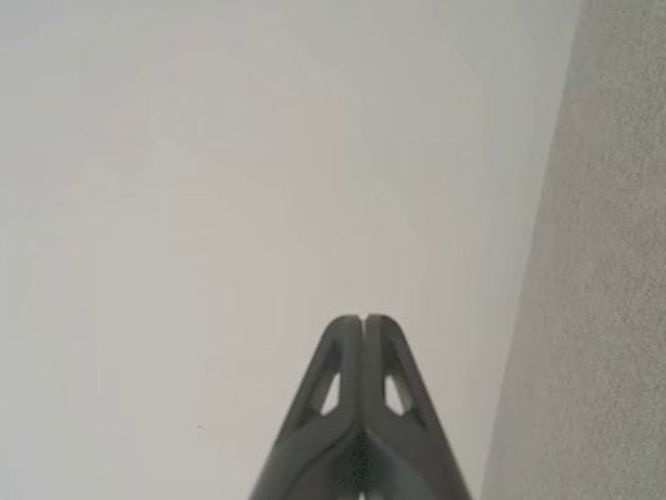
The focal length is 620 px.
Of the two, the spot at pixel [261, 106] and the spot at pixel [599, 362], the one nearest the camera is the spot at pixel [599, 362].
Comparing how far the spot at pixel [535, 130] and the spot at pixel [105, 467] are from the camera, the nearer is the spot at pixel [535, 130].
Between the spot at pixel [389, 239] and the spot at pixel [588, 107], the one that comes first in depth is the spot at pixel [588, 107].
